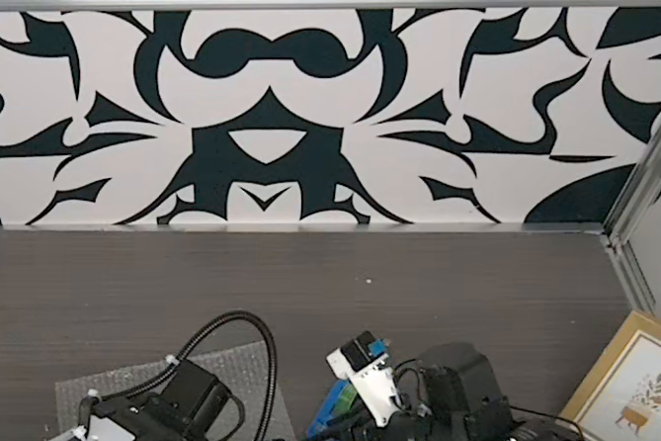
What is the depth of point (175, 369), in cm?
74.2
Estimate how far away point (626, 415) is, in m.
0.941
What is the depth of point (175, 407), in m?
0.719
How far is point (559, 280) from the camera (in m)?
1.197
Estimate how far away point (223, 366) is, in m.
1.048
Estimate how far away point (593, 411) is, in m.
0.961
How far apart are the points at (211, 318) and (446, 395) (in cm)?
24.0
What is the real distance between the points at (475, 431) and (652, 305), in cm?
70.6
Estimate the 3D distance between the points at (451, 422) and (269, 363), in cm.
20.0
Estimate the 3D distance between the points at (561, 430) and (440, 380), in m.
0.109
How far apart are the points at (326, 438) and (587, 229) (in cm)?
74.6
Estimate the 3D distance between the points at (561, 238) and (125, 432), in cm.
91.3
